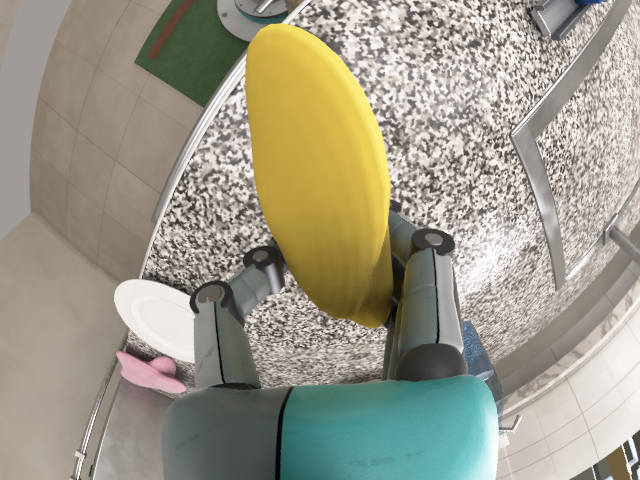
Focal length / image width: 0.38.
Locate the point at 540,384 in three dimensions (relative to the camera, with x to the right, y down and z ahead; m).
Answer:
(0.782, 0.512, 0.498)

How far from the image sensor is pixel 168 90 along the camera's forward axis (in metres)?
0.862

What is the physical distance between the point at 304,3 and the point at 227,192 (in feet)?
0.861

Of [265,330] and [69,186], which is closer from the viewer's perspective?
[265,330]

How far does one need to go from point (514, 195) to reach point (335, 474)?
1.202 feet

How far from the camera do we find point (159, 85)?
83.9 centimetres

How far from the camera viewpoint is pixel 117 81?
30.39 inches

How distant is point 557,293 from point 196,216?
0.786m

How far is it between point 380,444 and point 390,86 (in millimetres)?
249

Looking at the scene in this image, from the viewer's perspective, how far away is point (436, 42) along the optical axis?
0.535 feet

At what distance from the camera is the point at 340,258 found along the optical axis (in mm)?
71

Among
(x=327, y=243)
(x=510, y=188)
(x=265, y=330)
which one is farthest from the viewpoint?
(x=265, y=330)

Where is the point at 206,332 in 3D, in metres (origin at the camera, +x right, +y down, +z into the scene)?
(-0.036, 0.029, 0.068)

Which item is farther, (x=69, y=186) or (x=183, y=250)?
(x=69, y=186)

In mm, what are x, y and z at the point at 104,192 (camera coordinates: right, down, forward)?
(-1390, -306, 1118)

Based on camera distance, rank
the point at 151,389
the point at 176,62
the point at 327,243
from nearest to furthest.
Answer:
the point at 327,243
the point at 151,389
the point at 176,62

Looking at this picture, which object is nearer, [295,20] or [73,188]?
[295,20]

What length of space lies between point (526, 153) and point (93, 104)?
1797 mm

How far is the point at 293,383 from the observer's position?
0.522 metres

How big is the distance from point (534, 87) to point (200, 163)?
0.407 meters

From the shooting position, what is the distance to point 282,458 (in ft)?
0.075

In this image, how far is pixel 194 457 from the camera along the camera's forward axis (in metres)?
0.024

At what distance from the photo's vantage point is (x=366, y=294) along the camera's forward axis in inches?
3.44
